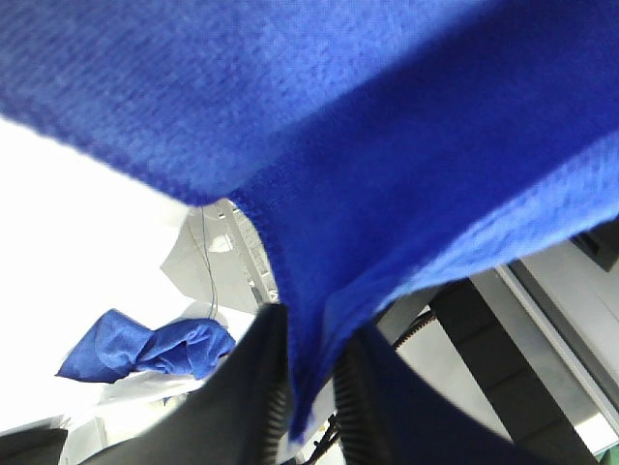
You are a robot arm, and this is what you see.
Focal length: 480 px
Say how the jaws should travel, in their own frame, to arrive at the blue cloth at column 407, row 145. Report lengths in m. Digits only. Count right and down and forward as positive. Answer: 0.024, -0.046, 0.012
